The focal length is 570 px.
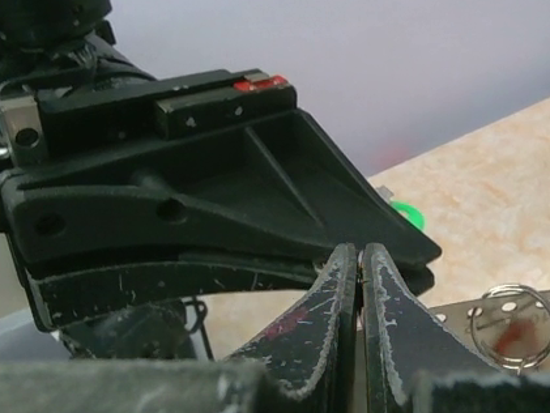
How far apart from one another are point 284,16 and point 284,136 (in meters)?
0.557

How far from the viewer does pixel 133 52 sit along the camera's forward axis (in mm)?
697

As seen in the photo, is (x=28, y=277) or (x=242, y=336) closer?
(x=28, y=277)

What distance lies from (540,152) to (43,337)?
2.143 ft

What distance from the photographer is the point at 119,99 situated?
0.628ft

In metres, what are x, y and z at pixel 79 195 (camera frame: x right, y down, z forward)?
(-0.053, -0.003, 0.169)

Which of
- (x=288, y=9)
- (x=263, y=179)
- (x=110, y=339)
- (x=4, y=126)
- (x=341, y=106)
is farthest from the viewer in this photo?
(x=341, y=106)

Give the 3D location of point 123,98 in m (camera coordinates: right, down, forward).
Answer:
(-0.048, -0.035, 0.192)

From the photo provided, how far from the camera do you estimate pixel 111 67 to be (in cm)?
23.5

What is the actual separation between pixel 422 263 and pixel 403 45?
2.204 feet

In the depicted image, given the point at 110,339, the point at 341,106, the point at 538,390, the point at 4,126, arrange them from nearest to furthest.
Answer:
the point at 538,390 < the point at 4,126 < the point at 110,339 < the point at 341,106

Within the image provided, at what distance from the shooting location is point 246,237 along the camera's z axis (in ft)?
0.577

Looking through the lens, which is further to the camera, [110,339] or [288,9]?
[288,9]

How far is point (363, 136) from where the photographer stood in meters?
0.824

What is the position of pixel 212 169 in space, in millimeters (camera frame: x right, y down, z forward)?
(-20, -13, 199)

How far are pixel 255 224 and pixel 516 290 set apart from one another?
422mm

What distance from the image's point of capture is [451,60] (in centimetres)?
80.8

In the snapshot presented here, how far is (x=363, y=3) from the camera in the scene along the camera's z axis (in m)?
0.737

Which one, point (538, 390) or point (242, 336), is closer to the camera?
point (538, 390)

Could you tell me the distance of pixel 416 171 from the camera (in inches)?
30.01

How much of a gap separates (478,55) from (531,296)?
0.458 meters

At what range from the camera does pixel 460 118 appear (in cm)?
85.6

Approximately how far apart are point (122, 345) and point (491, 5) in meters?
0.677
